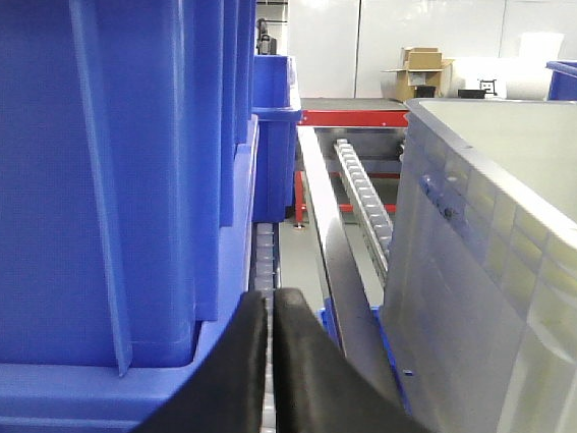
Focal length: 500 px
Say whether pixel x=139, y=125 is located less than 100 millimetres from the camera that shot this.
No.
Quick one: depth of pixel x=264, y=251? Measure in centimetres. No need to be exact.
64 centimetres.
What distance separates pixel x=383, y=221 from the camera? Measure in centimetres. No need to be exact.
82 centimetres.
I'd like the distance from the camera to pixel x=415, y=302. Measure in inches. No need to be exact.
16 inches.
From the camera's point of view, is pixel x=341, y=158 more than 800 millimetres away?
Yes.
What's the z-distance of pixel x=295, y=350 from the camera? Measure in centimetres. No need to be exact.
9 centimetres.
